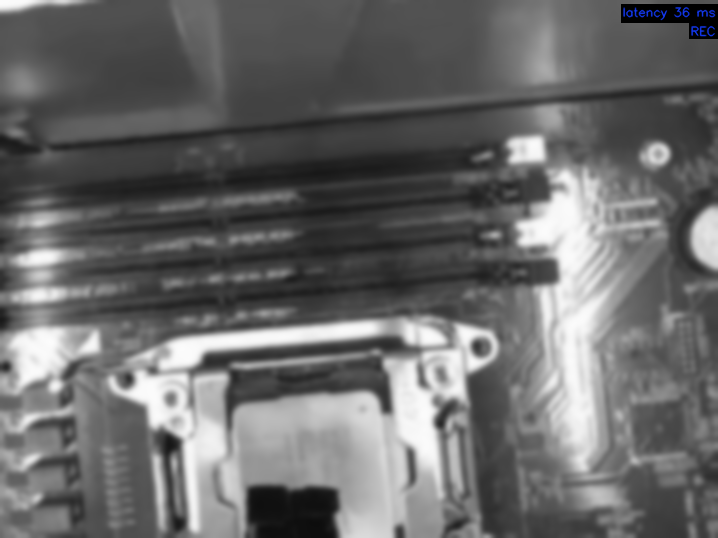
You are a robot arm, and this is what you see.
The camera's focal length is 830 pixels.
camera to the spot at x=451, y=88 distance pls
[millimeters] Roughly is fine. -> 203
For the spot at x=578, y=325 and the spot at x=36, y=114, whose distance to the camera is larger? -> spot at x=578, y=325
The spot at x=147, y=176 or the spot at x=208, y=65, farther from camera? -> spot at x=147, y=176
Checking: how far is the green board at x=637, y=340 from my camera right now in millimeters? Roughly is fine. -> 235
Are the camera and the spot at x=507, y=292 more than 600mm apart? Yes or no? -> no
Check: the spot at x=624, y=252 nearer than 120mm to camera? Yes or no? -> no
